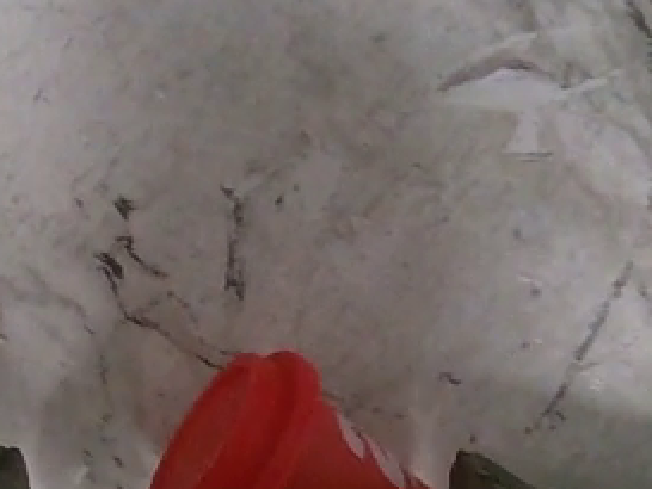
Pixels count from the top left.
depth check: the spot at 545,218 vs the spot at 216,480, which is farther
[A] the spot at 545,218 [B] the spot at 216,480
[A]
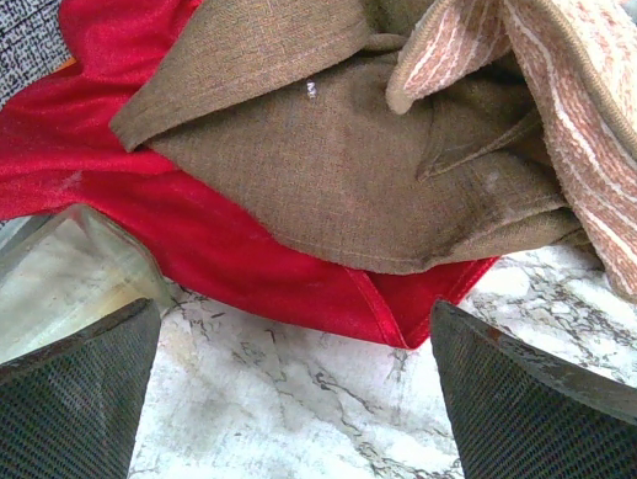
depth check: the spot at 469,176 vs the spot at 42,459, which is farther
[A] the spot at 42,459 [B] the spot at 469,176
[B]
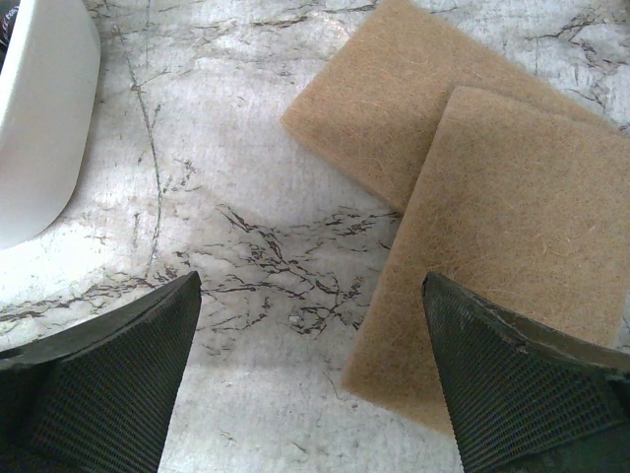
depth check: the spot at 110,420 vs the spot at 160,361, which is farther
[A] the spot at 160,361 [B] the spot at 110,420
[A]
